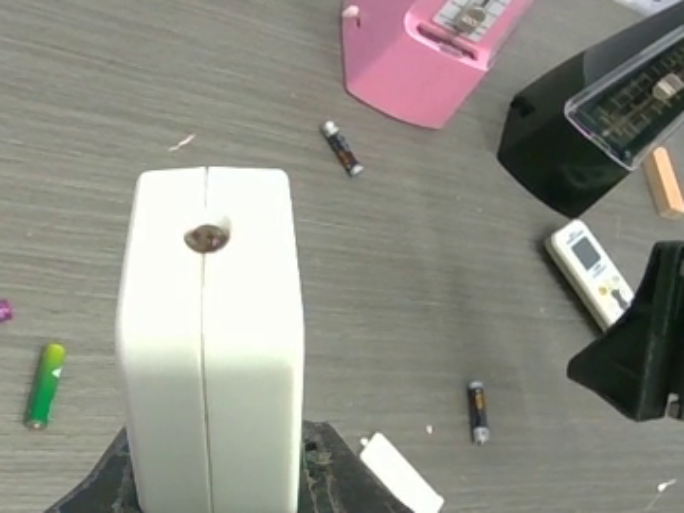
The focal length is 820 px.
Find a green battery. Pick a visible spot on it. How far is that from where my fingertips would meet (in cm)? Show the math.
Where the fingertips would meet: pixel (234, 436), depth ≈ 14.9 cm
Green battery: pixel (54, 353), depth ≈ 41.1 cm
Forward = object depth − fingertip depth = 41.1 − 14.9 = 26.2 cm
Right of the fingertips ≈ -9.6 cm
Down from the fingertips ≈ -0.9 cm
Distance = √(forward² + right² + down²) = √(26.2² + (-9.6)² + (-0.9)²) = 27.9 cm
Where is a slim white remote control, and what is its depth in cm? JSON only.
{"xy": [578, 252], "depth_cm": 65.3}
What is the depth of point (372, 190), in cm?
59.2
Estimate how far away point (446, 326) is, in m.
0.57
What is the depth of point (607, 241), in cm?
72.2
